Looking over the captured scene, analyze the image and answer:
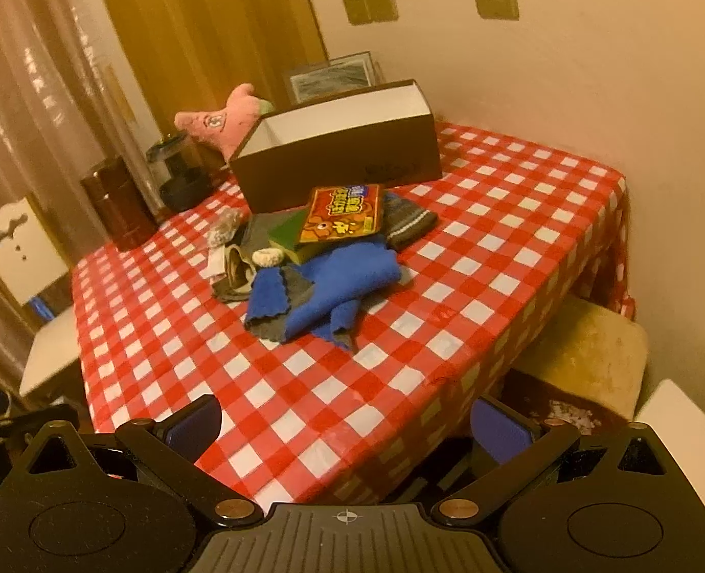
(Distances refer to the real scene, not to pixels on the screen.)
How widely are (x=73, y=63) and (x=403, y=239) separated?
5.322 ft

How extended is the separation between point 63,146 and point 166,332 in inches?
53.23

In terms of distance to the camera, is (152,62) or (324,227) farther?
(152,62)

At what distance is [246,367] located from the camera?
0.407m

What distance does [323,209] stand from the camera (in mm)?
515

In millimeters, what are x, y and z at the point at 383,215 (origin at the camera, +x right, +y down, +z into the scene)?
(39, -91, 482)

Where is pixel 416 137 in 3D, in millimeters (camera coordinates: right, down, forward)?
(99, -227, 548)

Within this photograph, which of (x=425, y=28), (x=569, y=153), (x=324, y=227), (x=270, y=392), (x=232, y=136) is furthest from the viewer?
(x=232, y=136)

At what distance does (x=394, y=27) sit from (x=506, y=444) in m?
0.874

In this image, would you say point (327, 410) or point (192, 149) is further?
point (192, 149)

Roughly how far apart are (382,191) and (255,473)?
40.1 centimetres

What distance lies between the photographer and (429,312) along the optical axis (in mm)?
400

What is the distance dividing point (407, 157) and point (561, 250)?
0.278 m

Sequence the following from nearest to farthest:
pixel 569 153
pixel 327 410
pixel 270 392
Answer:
pixel 327 410 → pixel 270 392 → pixel 569 153

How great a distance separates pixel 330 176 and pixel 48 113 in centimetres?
140.2

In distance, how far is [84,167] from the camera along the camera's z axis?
1.282 metres

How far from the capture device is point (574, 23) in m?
0.415

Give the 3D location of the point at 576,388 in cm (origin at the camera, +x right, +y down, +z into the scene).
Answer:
(33.8, 14.8, 48.6)

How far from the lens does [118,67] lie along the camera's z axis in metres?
0.771

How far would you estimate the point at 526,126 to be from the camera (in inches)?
24.69

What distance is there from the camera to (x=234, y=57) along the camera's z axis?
785mm

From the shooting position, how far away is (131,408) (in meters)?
0.394

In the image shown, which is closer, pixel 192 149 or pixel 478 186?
pixel 478 186
